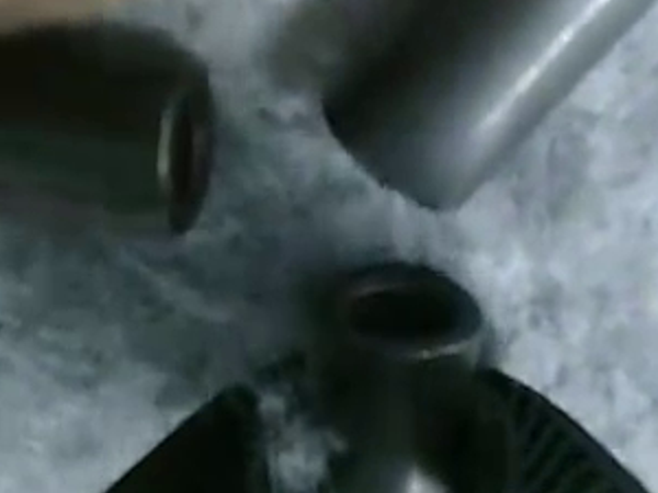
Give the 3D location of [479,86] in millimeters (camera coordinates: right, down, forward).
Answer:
(13, -14, 86)

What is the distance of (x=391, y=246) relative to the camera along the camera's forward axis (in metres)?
0.112

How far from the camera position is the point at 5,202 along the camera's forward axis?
100 millimetres

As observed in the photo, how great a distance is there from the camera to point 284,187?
0.361 feet

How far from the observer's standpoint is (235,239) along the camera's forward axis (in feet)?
0.374

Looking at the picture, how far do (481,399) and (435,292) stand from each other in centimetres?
1.3

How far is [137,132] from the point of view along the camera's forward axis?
9.3 cm

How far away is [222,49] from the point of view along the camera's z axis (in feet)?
0.338

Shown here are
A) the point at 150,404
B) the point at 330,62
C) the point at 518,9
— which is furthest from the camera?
the point at 150,404

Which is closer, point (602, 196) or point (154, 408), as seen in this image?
point (602, 196)

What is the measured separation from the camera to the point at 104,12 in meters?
0.103

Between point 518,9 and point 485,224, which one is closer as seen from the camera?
point 518,9

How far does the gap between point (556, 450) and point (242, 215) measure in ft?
0.141

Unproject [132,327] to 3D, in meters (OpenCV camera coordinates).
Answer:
(-0.023, 0.010, 0.122)

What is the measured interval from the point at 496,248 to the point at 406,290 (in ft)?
0.037

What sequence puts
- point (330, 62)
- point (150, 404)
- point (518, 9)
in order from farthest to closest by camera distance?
point (150, 404) → point (330, 62) → point (518, 9)

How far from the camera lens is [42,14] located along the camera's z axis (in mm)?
103

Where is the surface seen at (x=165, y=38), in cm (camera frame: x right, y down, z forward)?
(-1.7, -2.1, 10.4)

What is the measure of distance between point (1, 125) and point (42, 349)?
0.039m

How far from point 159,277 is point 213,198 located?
0.013 metres

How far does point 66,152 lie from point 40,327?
0.117 feet

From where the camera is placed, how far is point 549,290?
0.111 meters
